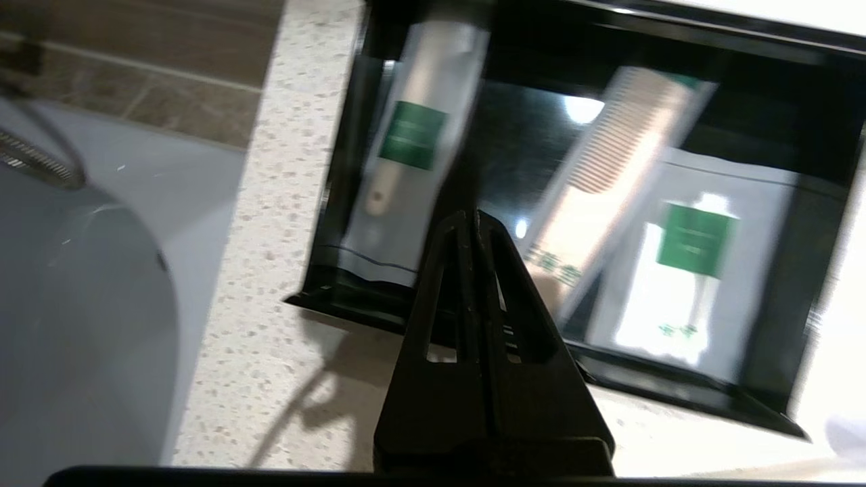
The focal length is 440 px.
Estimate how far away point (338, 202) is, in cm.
20.7
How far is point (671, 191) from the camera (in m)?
0.200
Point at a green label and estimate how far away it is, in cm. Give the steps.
Position in the image: (697, 270)
Endpoints: (662, 232), (724, 248)
Size in pixels = √((724 − 662)² + (248 − 232)²) = 64 px
Actual size ≈ 2.7 cm
Depth = focal length × actual size ÷ size in pixels = 440 × 2.7 ÷ 64 = 18.6 cm
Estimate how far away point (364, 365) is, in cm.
23.4
